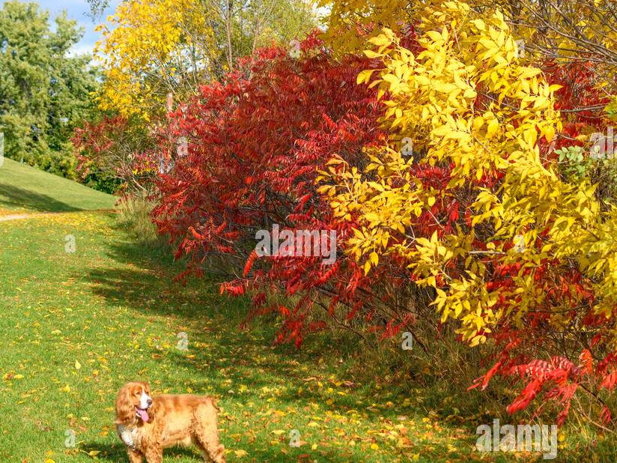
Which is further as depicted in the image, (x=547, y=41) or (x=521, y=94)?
(x=547, y=41)

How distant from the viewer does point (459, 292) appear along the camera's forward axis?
552 centimetres

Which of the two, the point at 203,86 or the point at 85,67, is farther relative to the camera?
the point at 85,67

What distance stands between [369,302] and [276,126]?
2.57 metres

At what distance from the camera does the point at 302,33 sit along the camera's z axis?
23.9m

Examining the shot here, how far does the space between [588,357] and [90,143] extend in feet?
64.1

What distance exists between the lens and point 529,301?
18.5ft

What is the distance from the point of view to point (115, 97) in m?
22.5

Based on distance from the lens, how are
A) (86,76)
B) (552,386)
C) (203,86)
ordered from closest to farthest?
1. (552,386)
2. (203,86)
3. (86,76)

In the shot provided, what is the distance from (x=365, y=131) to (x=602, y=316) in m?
3.73

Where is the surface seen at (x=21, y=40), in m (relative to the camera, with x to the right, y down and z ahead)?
(-18.25, -12.07, 47.52)

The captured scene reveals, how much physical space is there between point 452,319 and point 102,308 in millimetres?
6266

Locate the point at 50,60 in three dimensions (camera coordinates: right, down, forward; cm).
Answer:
(-1650, -1090, 4778)

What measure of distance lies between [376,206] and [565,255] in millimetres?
1699

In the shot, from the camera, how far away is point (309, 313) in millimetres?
10829

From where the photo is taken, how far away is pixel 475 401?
7.79 meters

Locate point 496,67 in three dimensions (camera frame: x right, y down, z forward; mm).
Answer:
(1206, -1048, 4858)

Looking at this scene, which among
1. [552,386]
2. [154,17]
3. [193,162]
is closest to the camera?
[552,386]

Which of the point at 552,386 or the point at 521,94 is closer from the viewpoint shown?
the point at 521,94

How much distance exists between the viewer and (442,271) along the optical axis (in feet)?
19.4

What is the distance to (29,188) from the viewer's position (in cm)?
3345

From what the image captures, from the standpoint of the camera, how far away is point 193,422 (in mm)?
5777

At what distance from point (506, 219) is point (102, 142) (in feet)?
62.9
